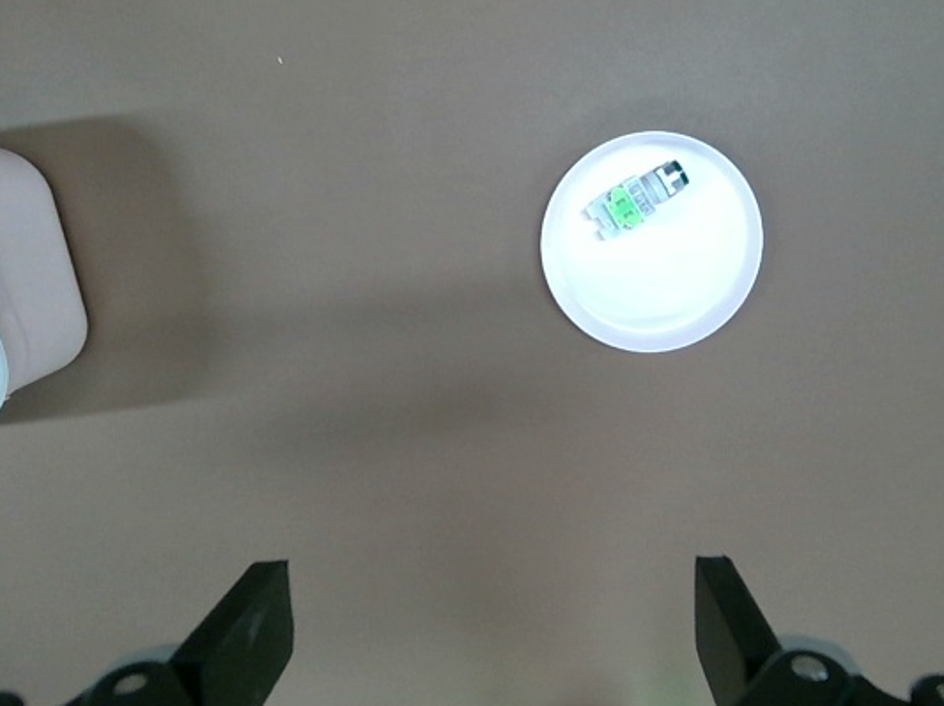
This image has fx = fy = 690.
The width across the plate at (654, 287) works out to seven inches.
